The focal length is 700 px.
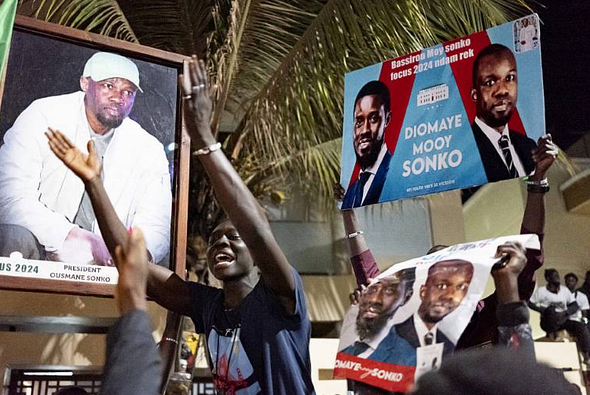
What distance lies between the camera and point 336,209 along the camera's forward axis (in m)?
9.61

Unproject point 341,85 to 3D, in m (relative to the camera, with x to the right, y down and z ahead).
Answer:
(0.41, -0.99, 6.21)

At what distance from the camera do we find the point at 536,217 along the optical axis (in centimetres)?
263

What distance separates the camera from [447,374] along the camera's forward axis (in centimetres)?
102

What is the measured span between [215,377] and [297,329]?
37cm

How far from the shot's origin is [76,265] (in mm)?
3582

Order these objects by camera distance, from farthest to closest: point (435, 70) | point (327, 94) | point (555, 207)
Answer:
1. point (555, 207)
2. point (327, 94)
3. point (435, 70)

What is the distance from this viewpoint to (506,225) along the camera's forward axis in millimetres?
15542

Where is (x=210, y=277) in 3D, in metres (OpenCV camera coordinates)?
(-1.03, 0.98, 8.59)

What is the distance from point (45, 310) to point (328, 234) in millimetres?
6245

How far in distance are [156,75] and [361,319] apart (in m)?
2.52

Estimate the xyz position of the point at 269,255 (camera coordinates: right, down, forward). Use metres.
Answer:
(-0.09, 0.19, 2.32)

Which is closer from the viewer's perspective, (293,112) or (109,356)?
(109,356)

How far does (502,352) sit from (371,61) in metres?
5.15

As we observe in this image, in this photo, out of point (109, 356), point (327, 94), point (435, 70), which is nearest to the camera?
point (109, 356)

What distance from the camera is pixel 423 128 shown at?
10.1 ft

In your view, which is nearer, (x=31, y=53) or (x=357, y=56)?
(x=31, y=53)

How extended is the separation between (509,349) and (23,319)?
6239 mm

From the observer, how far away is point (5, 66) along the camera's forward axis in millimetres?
3523

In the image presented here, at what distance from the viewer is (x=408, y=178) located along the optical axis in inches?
121

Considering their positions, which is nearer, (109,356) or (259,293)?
(109,356)

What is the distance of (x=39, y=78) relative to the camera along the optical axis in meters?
3.82

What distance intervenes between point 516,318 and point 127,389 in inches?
44.2
